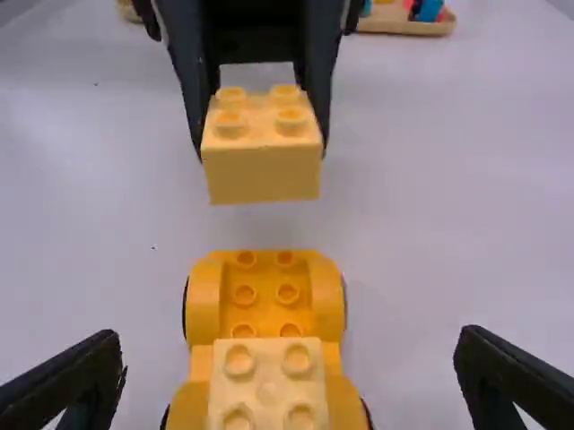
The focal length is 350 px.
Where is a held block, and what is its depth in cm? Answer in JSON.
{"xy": [262, 171], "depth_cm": 9.8}
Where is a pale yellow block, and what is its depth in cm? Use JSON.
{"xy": [267, 382], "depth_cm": 9.9}
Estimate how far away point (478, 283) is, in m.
0.17
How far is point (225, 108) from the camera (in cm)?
10.4
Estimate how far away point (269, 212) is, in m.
0.20
